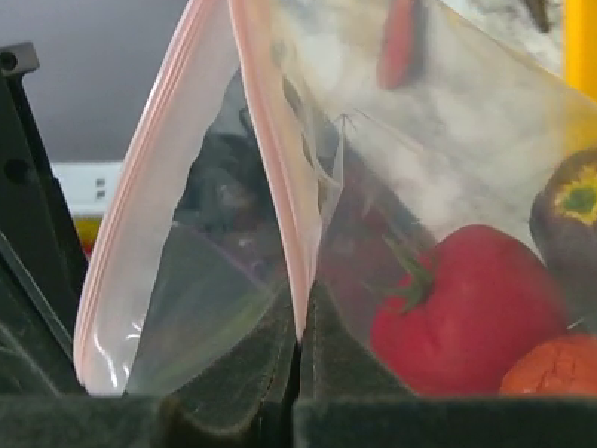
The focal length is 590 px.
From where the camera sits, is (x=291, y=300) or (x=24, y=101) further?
(x=24, y=101)

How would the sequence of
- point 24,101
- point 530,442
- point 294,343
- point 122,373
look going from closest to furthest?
point 530,442 < point 294,343 < point 122,373 < point 24,101

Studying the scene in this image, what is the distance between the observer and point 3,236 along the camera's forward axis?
0.549 feet

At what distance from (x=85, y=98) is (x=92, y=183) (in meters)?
0.277

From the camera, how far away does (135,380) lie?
14.6cm

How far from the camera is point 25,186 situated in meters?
0.174

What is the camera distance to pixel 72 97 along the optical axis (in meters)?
0.738

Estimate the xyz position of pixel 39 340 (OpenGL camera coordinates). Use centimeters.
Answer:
(-6.9, -3.1, -15.9)

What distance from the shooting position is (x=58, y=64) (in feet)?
2.290

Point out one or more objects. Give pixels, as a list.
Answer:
- zipper (273, 150)
- red tomato (462, 306)
- purple eggplant (596, 202)

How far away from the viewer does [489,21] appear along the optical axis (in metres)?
0.452

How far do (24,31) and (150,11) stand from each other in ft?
0.475

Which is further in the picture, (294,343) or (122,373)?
(122,373)

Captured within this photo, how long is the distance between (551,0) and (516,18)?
2.9cm

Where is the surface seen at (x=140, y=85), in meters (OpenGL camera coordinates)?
(-0.208, 0.184, -0.779)

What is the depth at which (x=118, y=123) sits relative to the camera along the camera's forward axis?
2.633ft

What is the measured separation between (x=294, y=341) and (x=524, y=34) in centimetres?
40.7

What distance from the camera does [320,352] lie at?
0.094 metres
